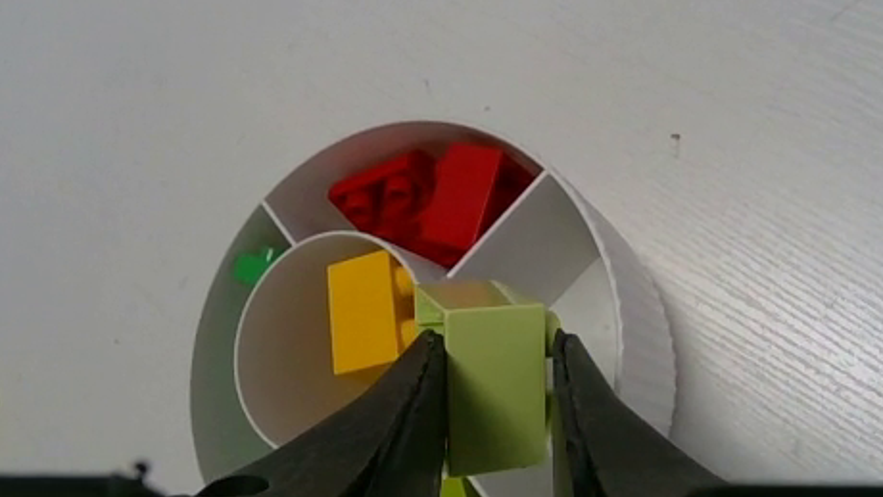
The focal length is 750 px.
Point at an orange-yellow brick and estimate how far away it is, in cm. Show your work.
Position in the image: (365, 313)
Endpoints: (368, 254), (374, 367)
Span in the image = √((374 - 368)² + (367 - 254)²) = 113 px
Physical span ≈ 3.1 cm
Depth = focal length · physical span / span in the image = 750 · 3.1 / 113 = 20.6 cm
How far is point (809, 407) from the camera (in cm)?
26.0
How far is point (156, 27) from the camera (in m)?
0.45
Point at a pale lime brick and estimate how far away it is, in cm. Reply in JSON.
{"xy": [496, 396], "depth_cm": 14.0}
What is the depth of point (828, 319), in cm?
26.4
